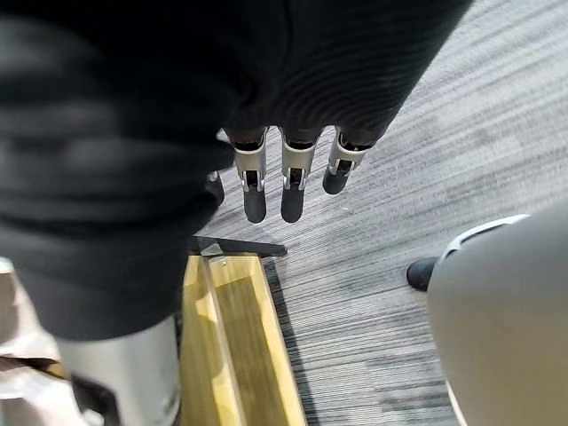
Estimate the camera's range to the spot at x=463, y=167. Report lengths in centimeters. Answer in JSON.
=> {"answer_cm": 48.6}
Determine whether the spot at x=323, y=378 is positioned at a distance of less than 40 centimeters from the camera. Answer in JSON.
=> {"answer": false}
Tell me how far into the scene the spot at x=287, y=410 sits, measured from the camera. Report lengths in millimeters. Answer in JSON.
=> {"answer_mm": 513}
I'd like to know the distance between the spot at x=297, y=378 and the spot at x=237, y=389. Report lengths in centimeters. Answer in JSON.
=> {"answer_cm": 25.4}
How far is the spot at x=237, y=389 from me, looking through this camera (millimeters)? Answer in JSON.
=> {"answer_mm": 399}
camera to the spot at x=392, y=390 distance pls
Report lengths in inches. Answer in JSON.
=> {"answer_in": 20.3}
